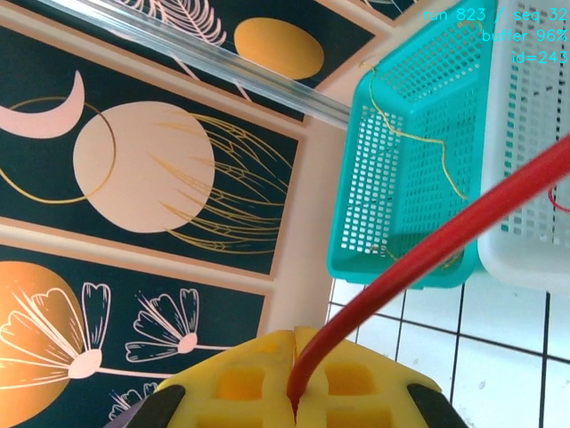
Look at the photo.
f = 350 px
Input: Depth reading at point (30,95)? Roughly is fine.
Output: ~59cm
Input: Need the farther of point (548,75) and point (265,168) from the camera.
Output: point (265,168)
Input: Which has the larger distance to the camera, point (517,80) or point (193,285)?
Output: point (193,285)
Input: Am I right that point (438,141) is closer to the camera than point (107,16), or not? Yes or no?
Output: yes
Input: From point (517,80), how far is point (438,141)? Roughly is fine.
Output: ~19cm
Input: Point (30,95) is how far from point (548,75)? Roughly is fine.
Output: ~74cm
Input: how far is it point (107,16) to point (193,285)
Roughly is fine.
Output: ~52cm
